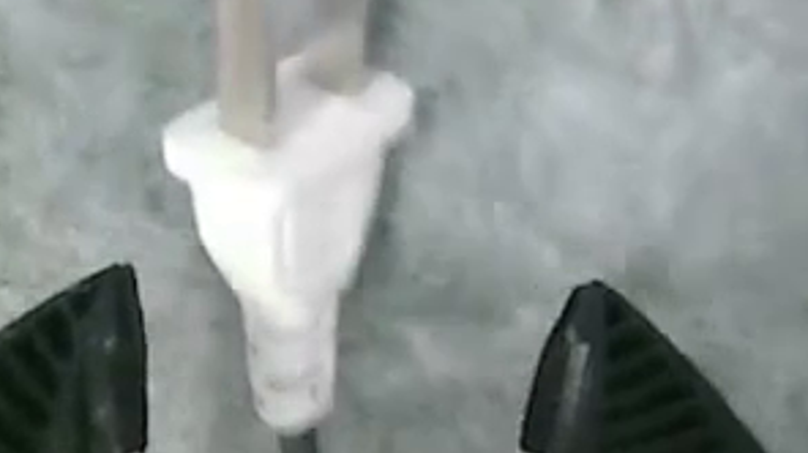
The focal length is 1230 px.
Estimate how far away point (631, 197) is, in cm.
13.4
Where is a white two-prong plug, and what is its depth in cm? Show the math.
Pixel: (287, 181)
Endpoints: (163, 145), (376, 206)
Size in the image = √((376 − 163)² + (206 − 145)²) = 222 px
Actual size ≈ 2.4 cm
Depth = focal length × actual size / size in the image = 1230 × 2.4 / 222 = 13.3 cm
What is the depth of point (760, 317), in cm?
14.0
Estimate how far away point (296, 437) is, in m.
0.152
